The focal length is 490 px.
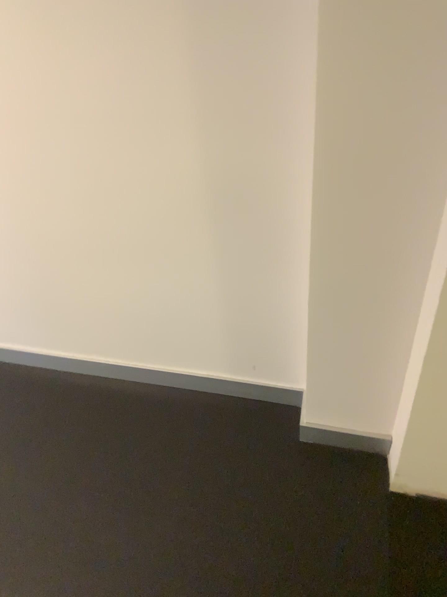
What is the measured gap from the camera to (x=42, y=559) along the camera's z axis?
132 centimetres

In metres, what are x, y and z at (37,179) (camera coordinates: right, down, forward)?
(-0.50, -0.31, 1.31)

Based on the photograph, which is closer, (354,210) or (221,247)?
(354,210)

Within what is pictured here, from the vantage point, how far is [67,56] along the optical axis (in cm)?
107

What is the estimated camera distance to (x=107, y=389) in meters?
1.75

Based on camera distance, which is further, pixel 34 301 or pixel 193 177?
pixel 34 301

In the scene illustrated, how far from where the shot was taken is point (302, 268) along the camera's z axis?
128 cm

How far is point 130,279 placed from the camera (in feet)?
4.81

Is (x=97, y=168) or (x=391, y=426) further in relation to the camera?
(x=391, y=426)

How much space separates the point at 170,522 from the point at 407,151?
3.65 ft

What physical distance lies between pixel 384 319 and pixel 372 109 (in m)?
0.50

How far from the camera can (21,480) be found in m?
1.51

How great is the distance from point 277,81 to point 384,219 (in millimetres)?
350

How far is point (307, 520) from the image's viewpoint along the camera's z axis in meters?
1.34

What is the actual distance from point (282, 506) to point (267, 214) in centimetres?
80

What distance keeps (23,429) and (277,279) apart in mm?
1001

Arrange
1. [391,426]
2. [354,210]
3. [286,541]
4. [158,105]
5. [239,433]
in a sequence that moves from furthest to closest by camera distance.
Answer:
[239,433]
[391,426]
[286,541]
[158,105]
[354,210]

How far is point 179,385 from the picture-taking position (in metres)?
1.71

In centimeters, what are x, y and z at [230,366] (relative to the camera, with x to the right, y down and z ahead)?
(2, 22, 160)

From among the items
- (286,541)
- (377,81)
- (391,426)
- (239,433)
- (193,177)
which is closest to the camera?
(377,81)

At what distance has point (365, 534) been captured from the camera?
1.30m

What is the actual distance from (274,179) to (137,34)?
41 cm

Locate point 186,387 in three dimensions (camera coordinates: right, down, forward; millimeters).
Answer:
(-132, 312, 1710)
